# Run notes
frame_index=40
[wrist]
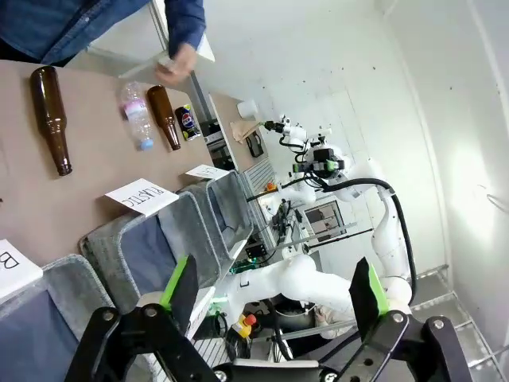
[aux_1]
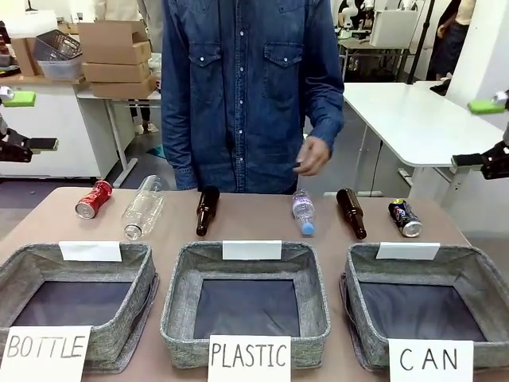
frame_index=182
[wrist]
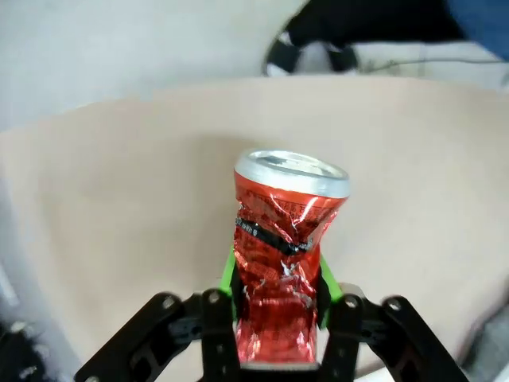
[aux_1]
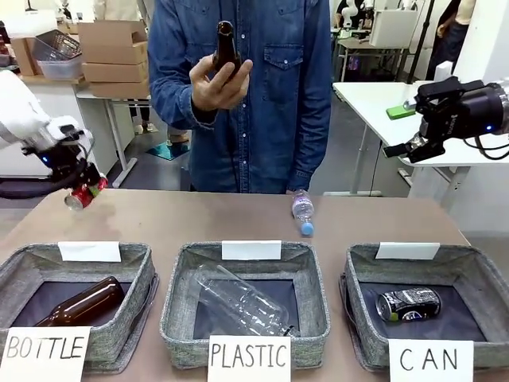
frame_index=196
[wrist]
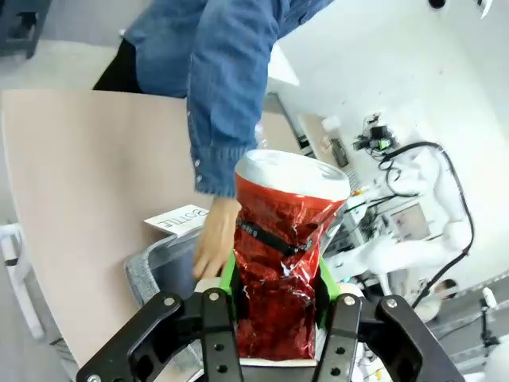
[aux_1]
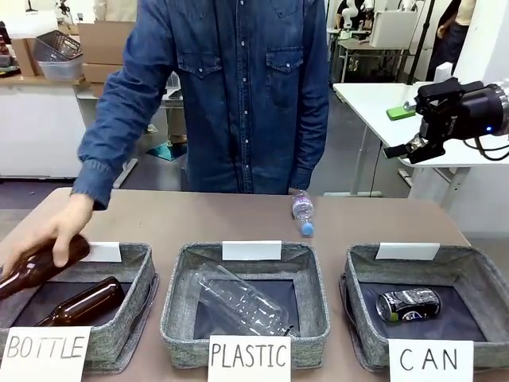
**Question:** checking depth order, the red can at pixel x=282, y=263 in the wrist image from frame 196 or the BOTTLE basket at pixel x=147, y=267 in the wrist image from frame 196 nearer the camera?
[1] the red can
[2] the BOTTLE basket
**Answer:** [1]

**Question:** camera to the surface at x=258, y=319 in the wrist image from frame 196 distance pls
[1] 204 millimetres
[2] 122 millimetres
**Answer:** [2]

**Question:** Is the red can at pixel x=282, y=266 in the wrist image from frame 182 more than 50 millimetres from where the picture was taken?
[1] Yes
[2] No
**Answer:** [1]

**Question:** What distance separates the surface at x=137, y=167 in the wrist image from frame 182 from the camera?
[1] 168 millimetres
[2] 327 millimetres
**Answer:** [1]

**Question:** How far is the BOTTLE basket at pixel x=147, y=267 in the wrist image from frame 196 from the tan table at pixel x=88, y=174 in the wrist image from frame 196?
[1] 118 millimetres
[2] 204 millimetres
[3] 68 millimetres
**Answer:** [2]

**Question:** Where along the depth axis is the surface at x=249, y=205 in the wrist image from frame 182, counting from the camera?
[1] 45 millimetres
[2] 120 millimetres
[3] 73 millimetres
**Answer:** [2]

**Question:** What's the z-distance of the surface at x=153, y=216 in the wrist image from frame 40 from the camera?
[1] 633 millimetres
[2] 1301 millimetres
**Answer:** [1]

